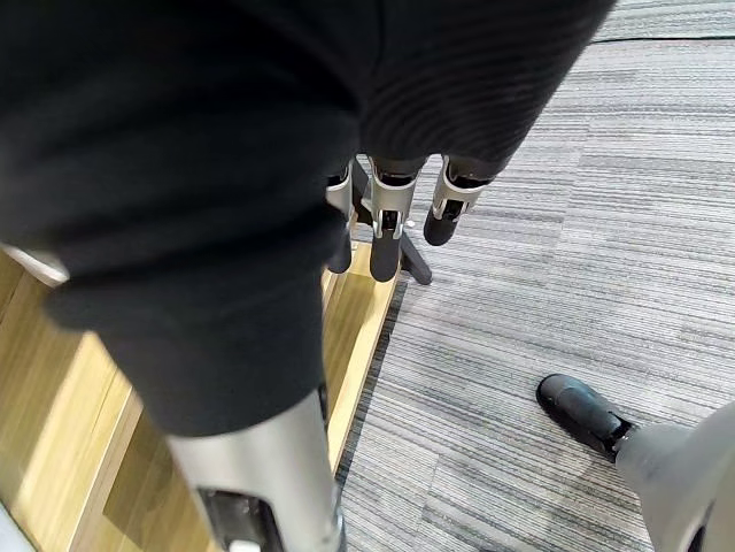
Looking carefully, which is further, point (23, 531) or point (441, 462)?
point (441, 462)

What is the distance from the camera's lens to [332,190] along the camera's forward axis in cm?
11.2

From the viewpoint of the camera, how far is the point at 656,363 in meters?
0.46

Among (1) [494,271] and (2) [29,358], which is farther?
(1) [494,271]

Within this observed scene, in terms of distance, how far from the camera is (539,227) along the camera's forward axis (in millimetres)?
557

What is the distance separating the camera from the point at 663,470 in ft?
0.78

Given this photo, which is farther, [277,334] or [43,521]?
[43,521]

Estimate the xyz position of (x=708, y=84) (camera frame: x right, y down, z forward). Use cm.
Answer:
(52.9, -31.2, 50.6)

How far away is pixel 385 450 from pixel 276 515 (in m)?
0.56

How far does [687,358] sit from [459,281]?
30.9 centimetres

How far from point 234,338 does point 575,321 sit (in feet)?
1.86

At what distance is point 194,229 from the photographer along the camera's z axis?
1.65 inches

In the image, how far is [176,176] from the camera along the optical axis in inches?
1.51

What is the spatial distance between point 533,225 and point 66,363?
60.7cm

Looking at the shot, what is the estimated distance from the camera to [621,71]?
56.2 cm

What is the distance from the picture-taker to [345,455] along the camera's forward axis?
59.4cm

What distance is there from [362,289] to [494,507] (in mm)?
363

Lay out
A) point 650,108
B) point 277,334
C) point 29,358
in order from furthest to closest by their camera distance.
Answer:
point 650,108
point 29,358
point 277,334

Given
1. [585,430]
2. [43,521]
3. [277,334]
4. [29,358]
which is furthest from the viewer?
[585,430]

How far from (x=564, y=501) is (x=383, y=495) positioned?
0.841 ft

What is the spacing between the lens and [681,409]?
433 millimetres

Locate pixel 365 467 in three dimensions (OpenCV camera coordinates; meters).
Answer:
(0.012, 0.292, 0.574)

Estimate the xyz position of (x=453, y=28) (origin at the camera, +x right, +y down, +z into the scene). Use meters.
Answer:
(0.013, -0.036, 0.047)
